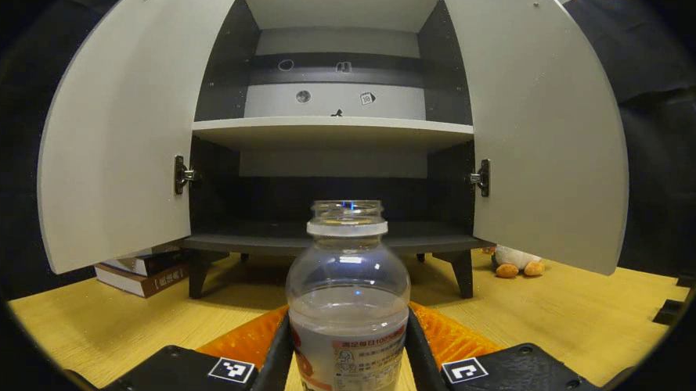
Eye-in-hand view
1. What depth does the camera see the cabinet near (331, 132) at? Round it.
15 in.
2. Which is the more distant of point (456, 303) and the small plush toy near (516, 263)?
My answer is the small plush toy near (516, 263).
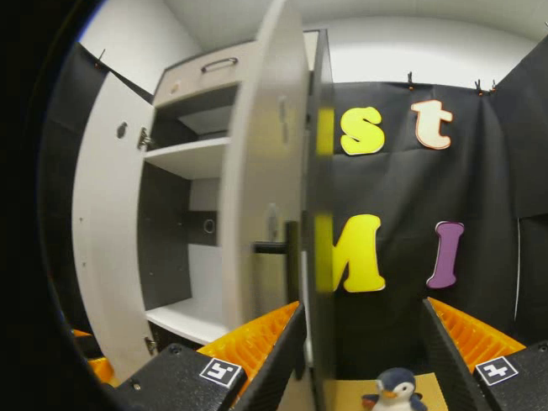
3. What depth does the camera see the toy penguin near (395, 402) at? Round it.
13 in.
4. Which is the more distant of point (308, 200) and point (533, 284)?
My answer is point (533, 284).
